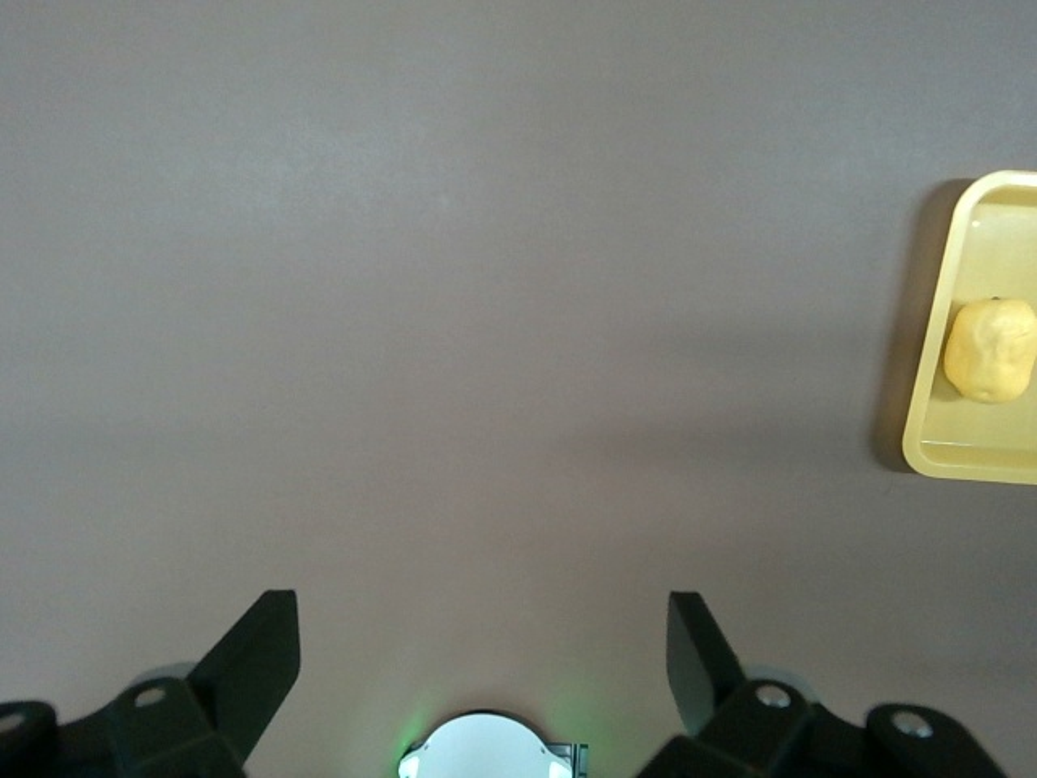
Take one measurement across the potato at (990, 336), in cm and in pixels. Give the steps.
True span ≈ 8.7 cm
Endpoints: (990, 299), (990, 402)
Span in pixels = 402 - 299 = 103 px
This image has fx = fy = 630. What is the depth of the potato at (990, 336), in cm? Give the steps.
Distance from the camera = focal length * true span / span in pixels = 630 * 8.7 / 103 = 53.2 cm
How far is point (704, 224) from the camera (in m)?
0.535
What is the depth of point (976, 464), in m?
0.556
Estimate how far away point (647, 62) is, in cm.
51.0
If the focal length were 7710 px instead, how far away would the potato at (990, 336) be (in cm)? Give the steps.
Distance from the camera = focal length * true span / span in pixels = 7710 * 8.7 / 103 = 651.2 cm
